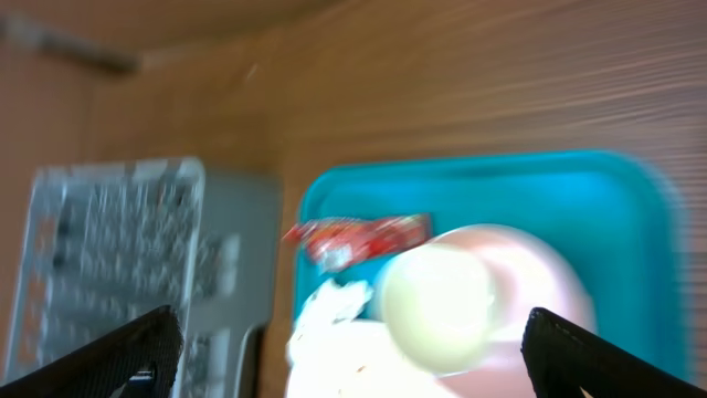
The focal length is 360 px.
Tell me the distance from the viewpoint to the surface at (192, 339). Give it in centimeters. It's about 33.8cm away.
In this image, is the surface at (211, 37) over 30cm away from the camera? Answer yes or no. yes
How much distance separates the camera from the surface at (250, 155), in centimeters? Estimated at 46.6cm.
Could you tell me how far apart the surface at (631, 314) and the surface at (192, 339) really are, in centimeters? The distance is about 35.6cm.
